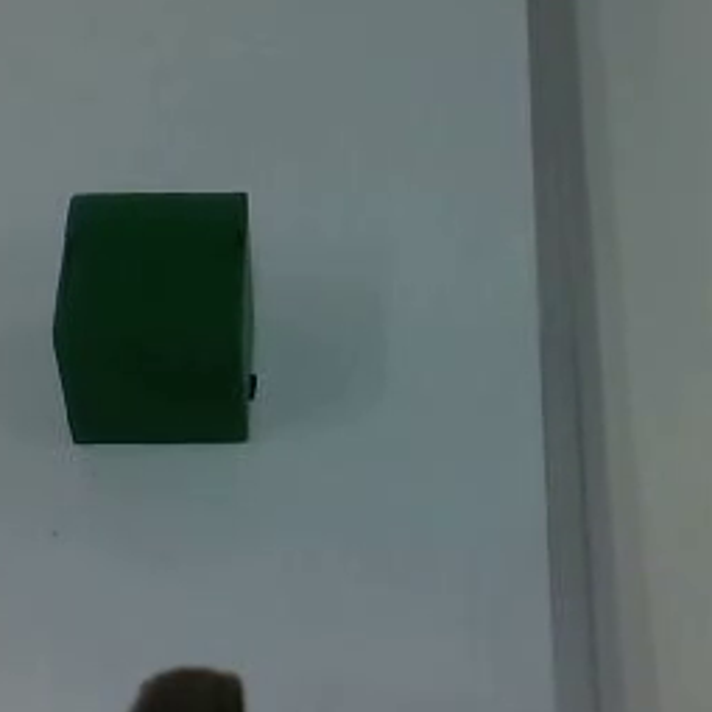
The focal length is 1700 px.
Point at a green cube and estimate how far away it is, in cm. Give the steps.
Position in the image: (157, 275)
Opposite edges: (153, 194), (153, 442)
Span in the image = 442 - 194 = 248 px
Actual span ≈ 6.8 cm
Distance = focal length * actual span / span in the image = 1700 * 6.8 / 248 = 46.6 cm
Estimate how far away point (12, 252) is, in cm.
52.4
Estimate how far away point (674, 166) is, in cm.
54.4
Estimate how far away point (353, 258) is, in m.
0.52
